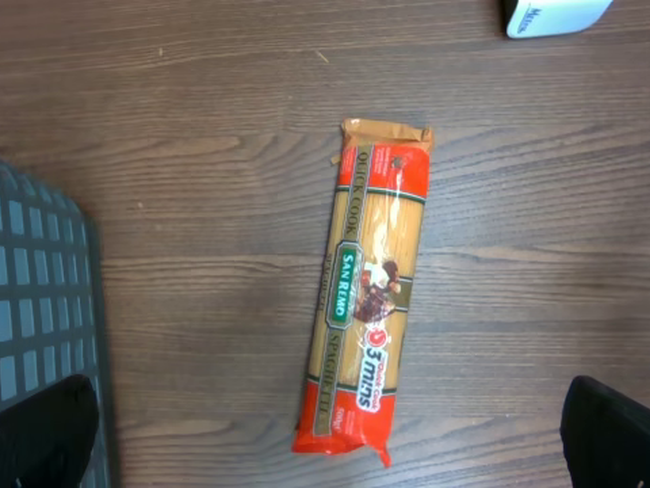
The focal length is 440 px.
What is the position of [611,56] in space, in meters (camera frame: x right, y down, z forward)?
(0.290, -0.190, 0.443)

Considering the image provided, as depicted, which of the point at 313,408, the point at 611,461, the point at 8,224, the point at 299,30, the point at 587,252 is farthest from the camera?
the point at 299,30

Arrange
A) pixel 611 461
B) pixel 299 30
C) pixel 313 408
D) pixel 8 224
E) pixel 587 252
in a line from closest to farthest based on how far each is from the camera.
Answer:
pixel 611 461 → pixel 8 224 → pixel 313 408 → pixel 587 252 → pixel 299 30

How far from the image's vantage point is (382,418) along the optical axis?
1.286 ft

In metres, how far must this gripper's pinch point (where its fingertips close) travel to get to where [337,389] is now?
0.32

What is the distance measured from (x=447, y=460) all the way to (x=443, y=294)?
15.8 centimetres

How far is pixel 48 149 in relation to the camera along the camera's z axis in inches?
18.31

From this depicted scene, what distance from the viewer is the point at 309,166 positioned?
44.9cm

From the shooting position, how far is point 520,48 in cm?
44.8

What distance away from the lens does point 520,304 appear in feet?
1.40

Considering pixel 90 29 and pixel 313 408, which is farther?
pixel 90 29

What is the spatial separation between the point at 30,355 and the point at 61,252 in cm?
9.6

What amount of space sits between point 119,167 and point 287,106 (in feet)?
0.61

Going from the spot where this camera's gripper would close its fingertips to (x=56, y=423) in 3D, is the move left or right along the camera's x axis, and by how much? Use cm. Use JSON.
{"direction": "left", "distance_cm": 4.8}

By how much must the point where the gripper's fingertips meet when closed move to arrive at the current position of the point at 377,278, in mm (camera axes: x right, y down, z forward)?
(49, -3, 305)

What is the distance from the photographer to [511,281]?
430 millimetres

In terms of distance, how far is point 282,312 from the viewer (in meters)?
0.44

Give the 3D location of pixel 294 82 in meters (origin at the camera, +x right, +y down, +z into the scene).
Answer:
(-0.031, -0.168, 0.457)

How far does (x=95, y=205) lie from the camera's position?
457 millimetres

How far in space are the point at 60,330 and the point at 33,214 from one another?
9.2cm

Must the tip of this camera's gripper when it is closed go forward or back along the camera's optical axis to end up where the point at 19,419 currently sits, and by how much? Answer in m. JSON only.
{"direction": "back", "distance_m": 0.023}

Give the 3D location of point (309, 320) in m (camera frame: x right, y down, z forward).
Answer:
(-0.015, 0.076, 0.437)

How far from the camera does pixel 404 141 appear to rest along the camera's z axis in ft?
1.38

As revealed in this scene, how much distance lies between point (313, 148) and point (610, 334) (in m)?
0.34

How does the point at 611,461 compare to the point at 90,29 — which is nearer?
the point at 611,461

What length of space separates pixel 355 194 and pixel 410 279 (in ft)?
0.31
